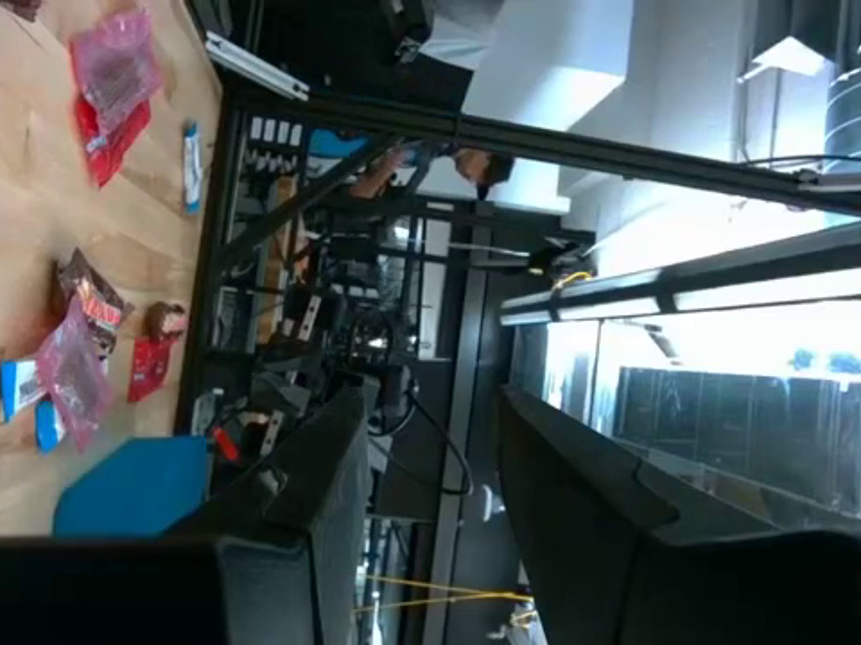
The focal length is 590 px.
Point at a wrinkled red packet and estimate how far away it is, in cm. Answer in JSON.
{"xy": [151, 352], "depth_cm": 57.4}
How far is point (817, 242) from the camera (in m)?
1.57
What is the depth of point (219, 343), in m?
0.80
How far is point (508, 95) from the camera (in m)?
2.60
